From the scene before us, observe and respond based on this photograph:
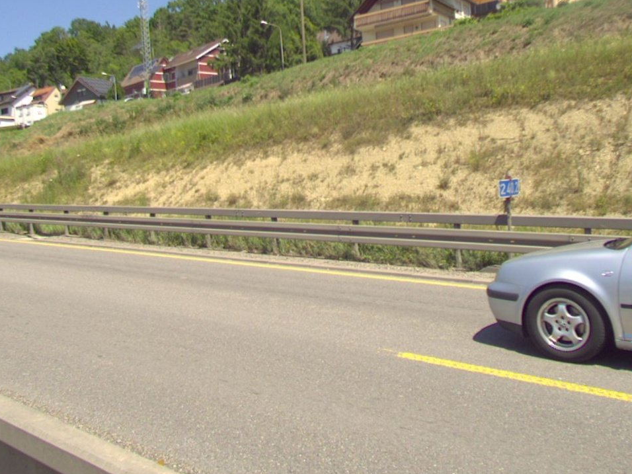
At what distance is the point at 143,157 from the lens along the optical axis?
2629 cm

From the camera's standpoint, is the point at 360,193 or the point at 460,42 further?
the point at 460,42

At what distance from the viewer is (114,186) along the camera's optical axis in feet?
82.8

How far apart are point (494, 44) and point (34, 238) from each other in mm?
26809

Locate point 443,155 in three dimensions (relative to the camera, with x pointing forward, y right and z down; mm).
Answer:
(17145, 3296, -2084)

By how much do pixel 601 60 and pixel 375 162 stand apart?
21.3 feet

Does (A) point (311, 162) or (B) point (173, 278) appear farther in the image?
(A) point (311, 162)

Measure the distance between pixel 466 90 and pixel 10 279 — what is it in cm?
1360

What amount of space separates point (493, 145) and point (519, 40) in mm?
21321

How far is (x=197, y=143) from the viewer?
24.6m

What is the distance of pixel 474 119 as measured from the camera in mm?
17847

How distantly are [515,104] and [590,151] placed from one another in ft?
10.9

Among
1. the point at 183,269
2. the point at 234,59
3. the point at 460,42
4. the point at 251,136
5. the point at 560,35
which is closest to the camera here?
the point at 183,269

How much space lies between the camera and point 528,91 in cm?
1762

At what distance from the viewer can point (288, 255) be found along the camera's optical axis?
505 inches

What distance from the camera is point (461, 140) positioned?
17.3m

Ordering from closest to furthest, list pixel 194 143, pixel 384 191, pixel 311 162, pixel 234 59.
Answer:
pixel 384 191 < pixel 311 162 < pixel 194 143 < pixel 234 59

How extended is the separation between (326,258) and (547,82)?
940cm

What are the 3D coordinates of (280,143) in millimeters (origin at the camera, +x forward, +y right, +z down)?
(21803, -1184, -3014)

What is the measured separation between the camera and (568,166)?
47.9 feet

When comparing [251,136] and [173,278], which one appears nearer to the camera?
[173,278]

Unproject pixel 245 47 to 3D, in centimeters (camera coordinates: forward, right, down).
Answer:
(7020, -767, -2008)

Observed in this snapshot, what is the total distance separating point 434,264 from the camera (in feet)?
34.8
